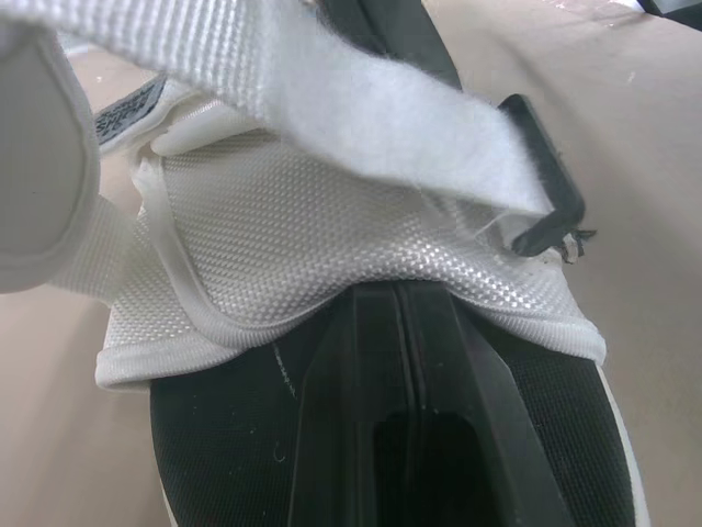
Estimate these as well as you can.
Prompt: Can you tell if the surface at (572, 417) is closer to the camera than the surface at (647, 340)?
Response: yes

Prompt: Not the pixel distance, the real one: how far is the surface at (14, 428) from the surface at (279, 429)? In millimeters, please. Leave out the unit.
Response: 98

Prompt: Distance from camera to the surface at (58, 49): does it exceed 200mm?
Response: no

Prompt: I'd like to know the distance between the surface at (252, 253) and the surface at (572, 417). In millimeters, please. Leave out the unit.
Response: 70

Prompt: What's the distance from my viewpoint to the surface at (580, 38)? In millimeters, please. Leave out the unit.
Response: 233

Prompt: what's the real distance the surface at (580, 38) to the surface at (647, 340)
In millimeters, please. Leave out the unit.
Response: 203

